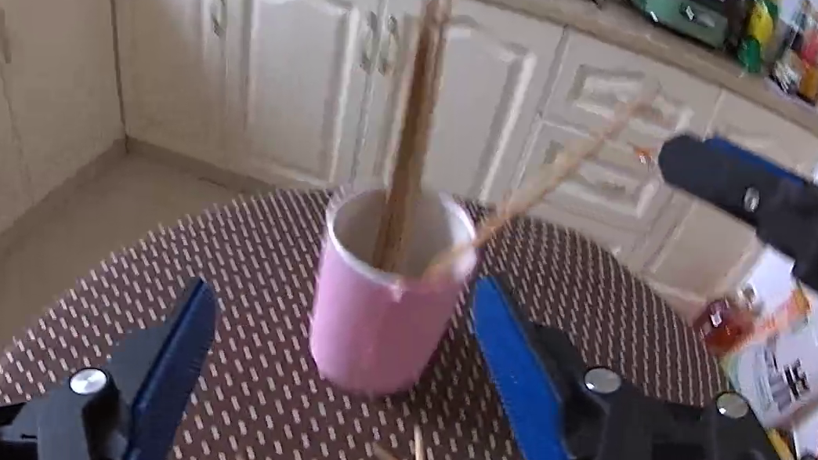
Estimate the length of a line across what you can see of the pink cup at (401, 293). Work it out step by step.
Real size ≈ 7.8 cm
Endpoints: (317, 281), (458, 302)
Size in the image = √((458 - 317)² + (302 - 281)²) = 143 px
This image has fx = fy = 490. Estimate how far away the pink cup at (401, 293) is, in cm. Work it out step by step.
Depth = focal length × real size / size in the image = 490 × 7.8 / 143 = 26.7 cm
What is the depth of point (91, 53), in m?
1.38
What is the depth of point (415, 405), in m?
0.29
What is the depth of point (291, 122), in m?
1.33
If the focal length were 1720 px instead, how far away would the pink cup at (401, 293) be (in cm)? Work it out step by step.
Depth = focal length × real size / size in the image = 1720 × 7.8 / 143 = 93.8 cm
